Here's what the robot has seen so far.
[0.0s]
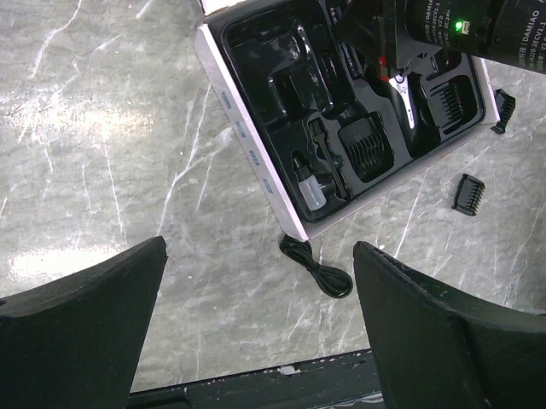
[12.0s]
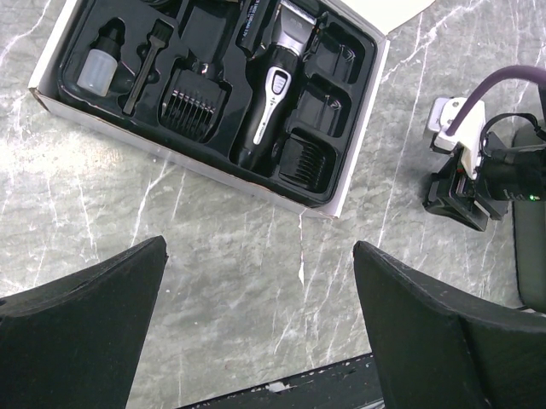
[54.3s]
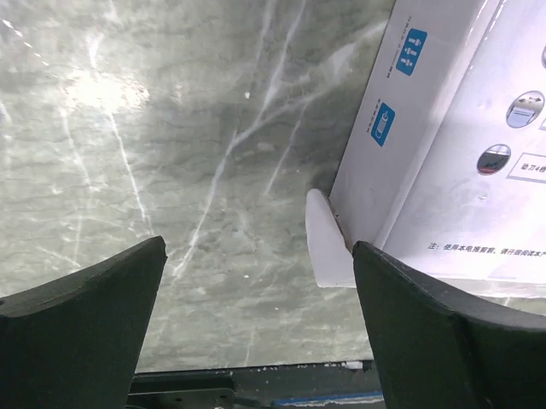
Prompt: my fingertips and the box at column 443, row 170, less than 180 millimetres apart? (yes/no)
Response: Yes.

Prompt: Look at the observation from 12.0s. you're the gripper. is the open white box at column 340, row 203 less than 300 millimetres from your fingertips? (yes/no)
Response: Yes.

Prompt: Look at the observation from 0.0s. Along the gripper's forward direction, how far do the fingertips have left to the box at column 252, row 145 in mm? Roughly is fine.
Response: Close to 153 millimetres.

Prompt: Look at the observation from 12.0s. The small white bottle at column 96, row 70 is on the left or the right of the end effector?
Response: Left, no doubt.

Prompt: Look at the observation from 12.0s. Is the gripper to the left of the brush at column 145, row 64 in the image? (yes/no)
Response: No.

